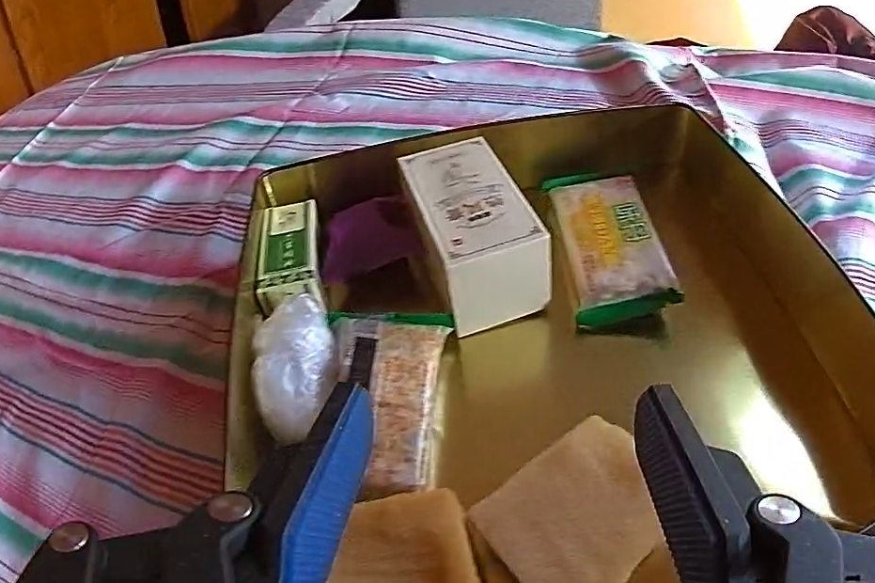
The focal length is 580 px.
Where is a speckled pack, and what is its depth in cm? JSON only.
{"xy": [401, 413], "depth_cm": 22.9}
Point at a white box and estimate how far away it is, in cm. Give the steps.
Pixel: (476, 234)
Opposite edges: (428, 249), (537, 214)
Span in pixels = √((537 − 428)² + (249 − 214)²) = 114 px
Physical span ≈ 5.5 cm
Distance = focal length × physical span / span in pixels = 580 × 5.5 / 114 = 28.0 cm
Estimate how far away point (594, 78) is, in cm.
49.1
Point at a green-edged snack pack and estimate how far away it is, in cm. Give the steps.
Pixel: (612, 246)
Opposite edges: (567, 259), (658, 239)
Span in pixels = √((658 − 567)² + (259 − 239)²) = 93 px
Physical span ≈ 5.2 cm
Distance = focal length × physical span / span in pixels = 580 × 5.2 / 93 = 32.4 cm
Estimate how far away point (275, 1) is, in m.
1.306
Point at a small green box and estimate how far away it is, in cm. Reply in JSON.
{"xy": [289, 257], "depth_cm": 29.3}
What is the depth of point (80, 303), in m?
0.309
